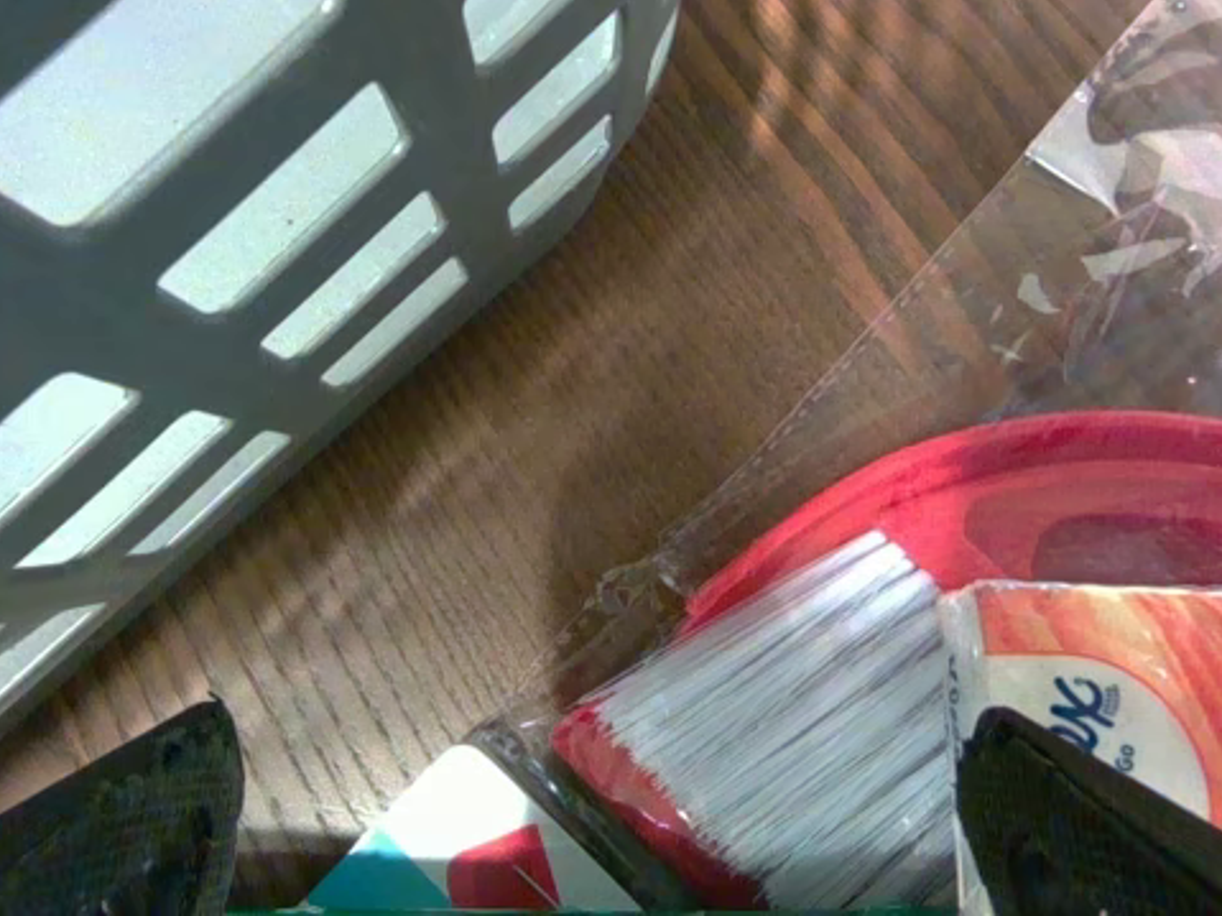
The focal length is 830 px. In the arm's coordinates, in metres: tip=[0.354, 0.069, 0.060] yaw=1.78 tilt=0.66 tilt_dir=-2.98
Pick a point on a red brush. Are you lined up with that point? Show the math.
Red brush: at (1090, 496)
Going straight down, the gripper lands at: (582, 702)
Gap right in the image ≈ 0.095 m
Gap up in the image ≈ 0.039 m
Image right, in the arm's axes = (cos(yaw), sin(yaw)) = (cos(1.78), sin(1.78)) = (-0.208, 0.978)
Image up, in the arm's axes = (-sin(yaw), cos(yaw)) = (-0.978, -0.208)
Move = gap right · image right + gap up · image up = 0.095 · (-0.208, 0.978) + 0.039 · (-0.978, -0.208) = (-0.058, 0.085) m
New position = tip + move = (0.354, 0.069) + (-0.058, 0.085) = (0.296, 0.154) m
Length of the move = √((-0.058)² + 0.085²) = 0.103 m
Lined up (within 0.02 m)? 0.103 ≥ 0.02, so no
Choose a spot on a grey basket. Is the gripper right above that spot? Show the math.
Grey basket: at (154, 213)
Going straight down, the gripper lands at: (582, 702)
Gap right in the image ≈ -0.036 m
Gap up in the image ≈ 0.044 m
Image right, in the arm's axes = (cos(yaw), sin(yaw)) = (cos(1.78), sin(1.78)) = (-0.208, 0.978)
Image up, in the arm's axes = (-sin(yaw), cos(yaw)) = (-0.978, -0.208)
Move = gap right · image right + gap up · image up = -0.036 · (-0.208, 0.978) + 0.044 · (-0.978, -0.208) = (-0.036, -0.044) m
New position = tip + move = (0.354, 0.069) + (-0.036, -0.044) = (0.318, 0.025) m
Length of the move = √((-0.036)² + (-0.044)²) = 0.057 m
Lined up (within 0.02 m)? 0.057 ≥ 0.02, so no
